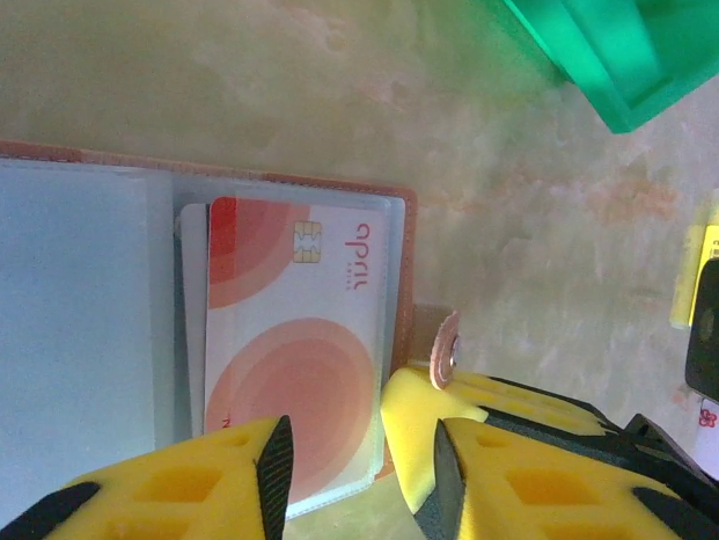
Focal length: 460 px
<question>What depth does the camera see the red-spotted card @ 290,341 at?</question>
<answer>About 12.5 centimeters.</answer>
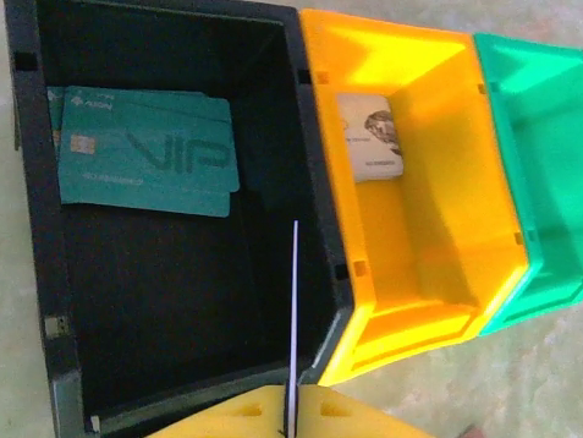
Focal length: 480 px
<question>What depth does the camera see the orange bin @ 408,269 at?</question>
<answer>About 32.0 centimeters.</answer>
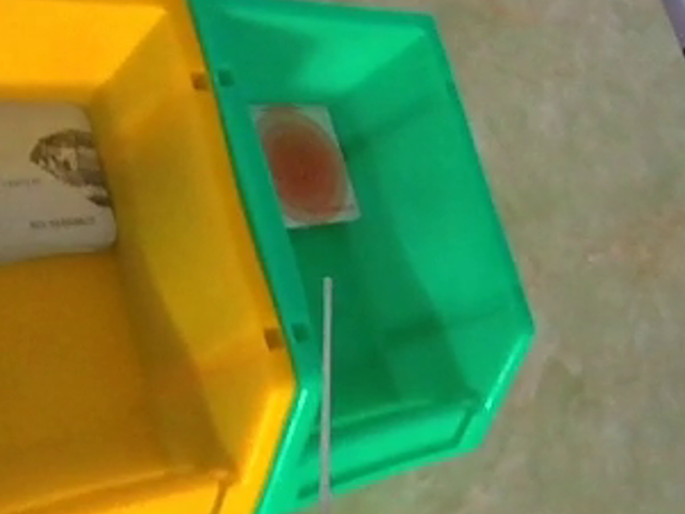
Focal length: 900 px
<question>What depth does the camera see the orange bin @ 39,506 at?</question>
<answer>About 26.3 centimeters.</answer>
